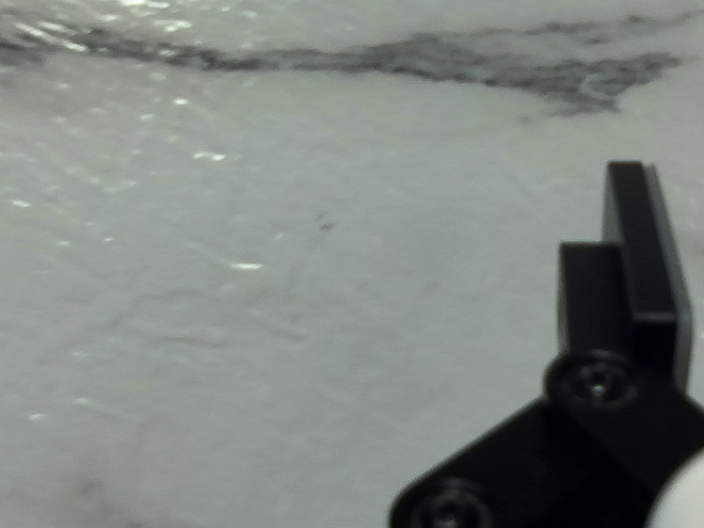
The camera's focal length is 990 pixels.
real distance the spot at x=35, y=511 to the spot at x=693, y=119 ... 14.0 centimetres.
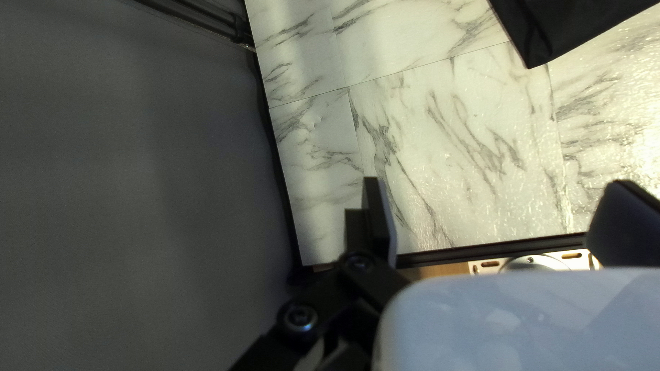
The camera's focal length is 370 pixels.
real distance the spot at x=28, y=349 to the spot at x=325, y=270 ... 47.3 centimetres.
